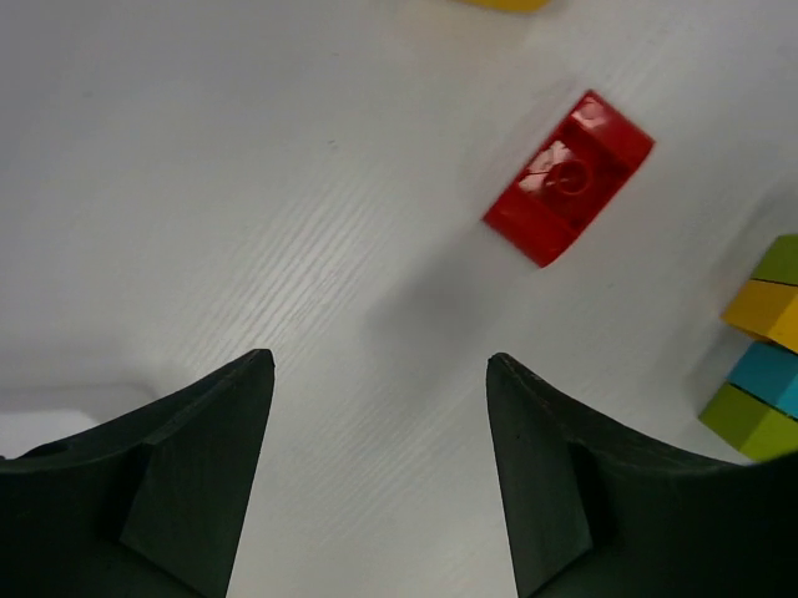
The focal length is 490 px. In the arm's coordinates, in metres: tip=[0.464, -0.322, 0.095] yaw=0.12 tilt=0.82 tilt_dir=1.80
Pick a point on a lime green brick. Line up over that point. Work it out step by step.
Lime green brick: pixel (777, 267)
Going straight down, the gripper lands at: (397, 336)
Offset right in the image ≈ 0.142 m
Offset up in the image ≈ 0.030 m
Image right, in the arm's axes = (cos(yaw), sin(yaw)) = (cos(0.12), sin(0.12)) = (0.993, 0.120)
Image up, in the arm's axes = (-sin(yaw), cos(yaw)) = (-0.120, 0.993)
Move = offset right · image right + offset up · image up = 0.142 · (0.993, 0.120) + 0.030 · (-0.120, 0.993) = (0.137, 0.047) m
New position = tip + move = (0.464, -0.322) + (0.137, 0.047) = (0.601, -0.275) m
Length of the move = √(0.137² + 0.047²) = 0.145 m
Already lined up (within 0.02 m)? 0.145 ≥ 0.02, so no
